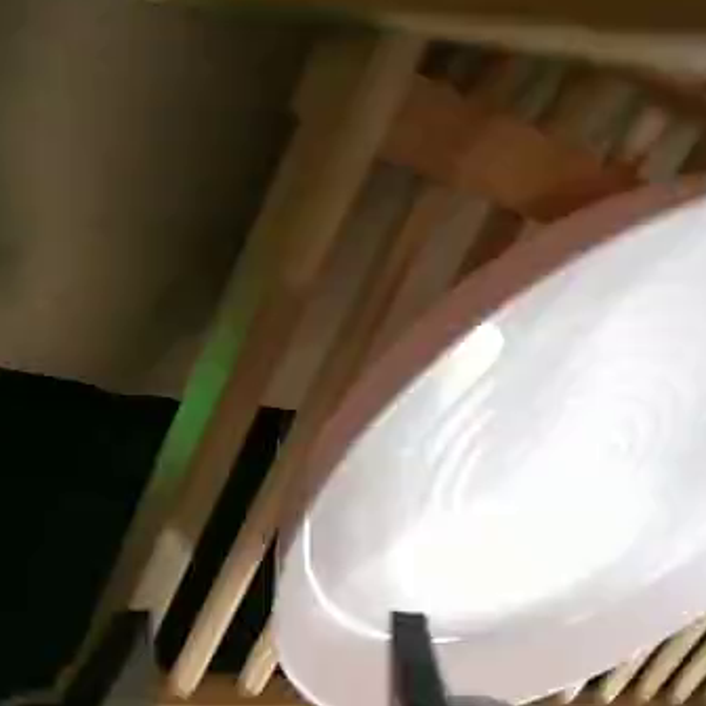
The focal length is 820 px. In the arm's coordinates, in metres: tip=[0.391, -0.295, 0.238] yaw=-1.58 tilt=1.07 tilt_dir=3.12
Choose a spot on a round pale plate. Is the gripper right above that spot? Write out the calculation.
Round pale plate: at (641, 402)
Spot straight below the gripper: (285, 371)
Error right in the image ≈ 0.094 m
Error up in the image ≈ -0.047 m
Image right, in the arm's axes = (cos(yaw), sin(yaw)) = (cos(-1.58), sin(-1.58)) = (-0.009, -1.000)
Image up, in the arm's axes = (-sin(yaw), cos(yaw)) = (1.000, -0.009)
Move = error right × image right + error up × image up = 0.094 × (-0.009, -1.000) + (-0.047) × (1.000, -0.009) = (-0.048, -0.094) m
New position = tip + move = (0.391, -0.295) + (-0.048, -0.094) = (0.343, -0.389) m
Distance to move = √((-0.048)² + (-0.094)²) = 0.106 m
Lined up (within 0.02 m)? 0.106 ≥ 0.02, so no
